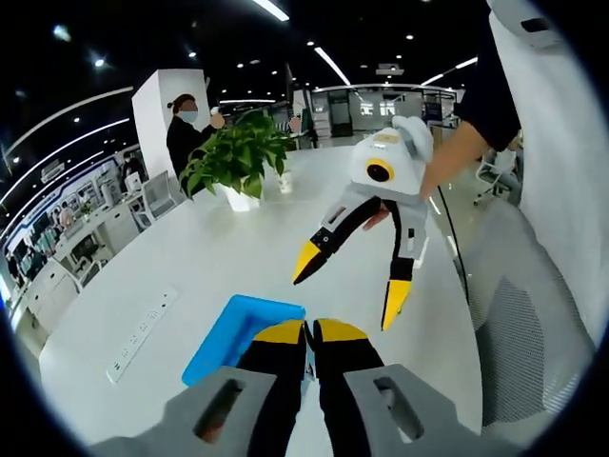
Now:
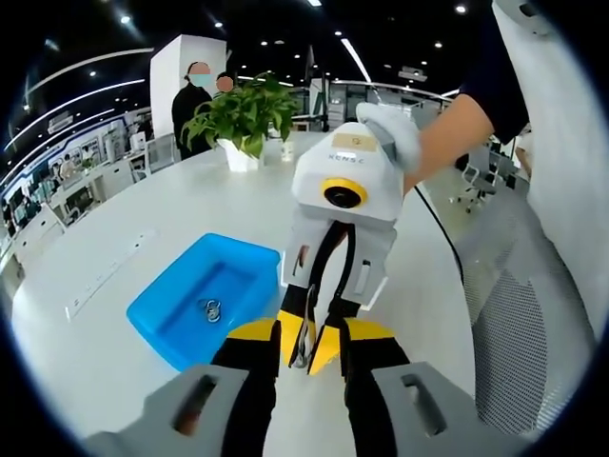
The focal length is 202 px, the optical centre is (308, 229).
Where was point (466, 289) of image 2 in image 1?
[471, 299]
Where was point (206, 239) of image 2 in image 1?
[234, 301]
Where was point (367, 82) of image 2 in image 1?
[347, 85]
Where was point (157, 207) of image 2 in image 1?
[171, 260]
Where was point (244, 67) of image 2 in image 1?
[224, 91]
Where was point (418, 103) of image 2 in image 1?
[399, 96]
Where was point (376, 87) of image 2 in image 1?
[356, 88]
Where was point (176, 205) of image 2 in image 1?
[190, 257]
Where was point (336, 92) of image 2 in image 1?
[318, 100]
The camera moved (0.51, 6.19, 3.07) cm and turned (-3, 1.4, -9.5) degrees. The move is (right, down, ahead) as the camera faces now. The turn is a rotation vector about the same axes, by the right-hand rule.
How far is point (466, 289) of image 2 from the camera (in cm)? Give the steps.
Same point in image 1: (471, 299)
Lens distortion: too large to triangulate
Depth ≈ 24.5 cm
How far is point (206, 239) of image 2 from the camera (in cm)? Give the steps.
Same point in image 1: (234, 301)
Lens distortion: too large to triangulate
Depth ≈ 25.4 cm
